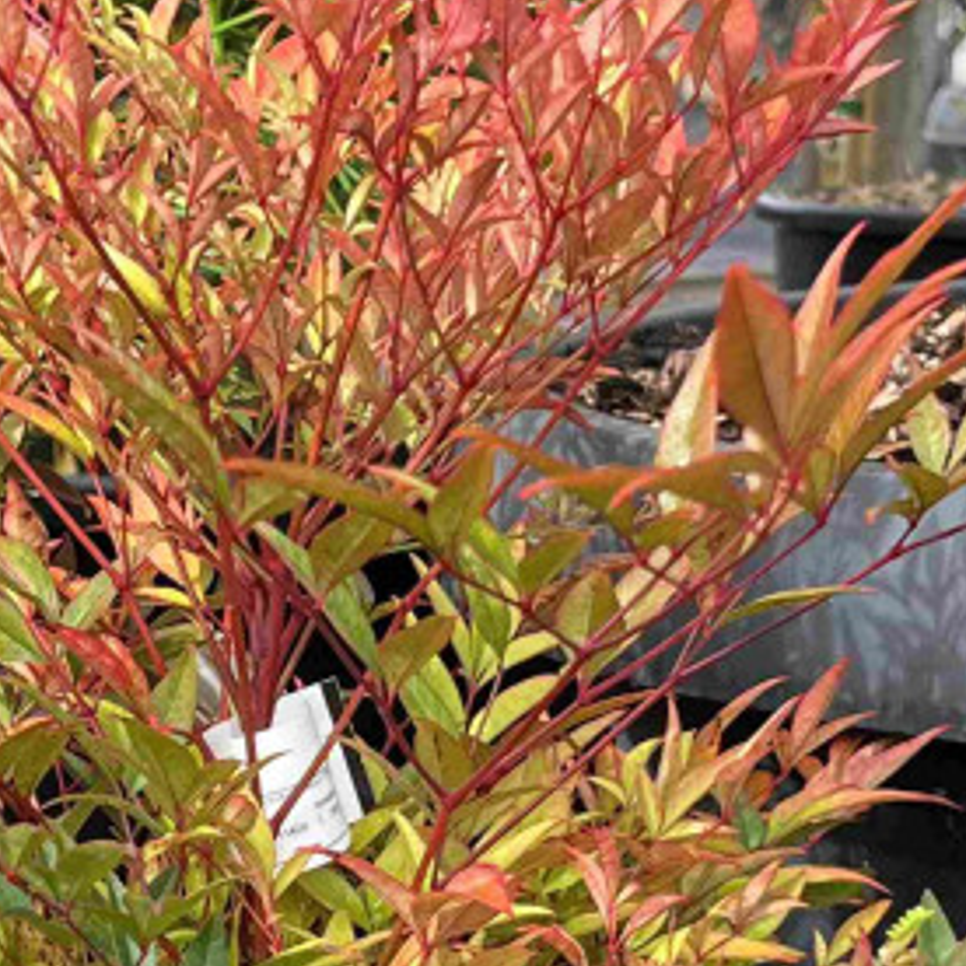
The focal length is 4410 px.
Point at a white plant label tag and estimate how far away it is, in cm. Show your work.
Position in the image: (299, 771)
Edges: (278, 701), (334, 852)
Span in the image = √((334 - 278)² + (852 - 701)²) = 161 px
Physical span ≈ 4.9 cm
Depth = focal length × physical span / span in the image = 4410 × 4.9 / 161 = 134.2 cm
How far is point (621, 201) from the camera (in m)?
1.204
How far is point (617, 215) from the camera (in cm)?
120.0
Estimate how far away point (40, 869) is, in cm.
123.8
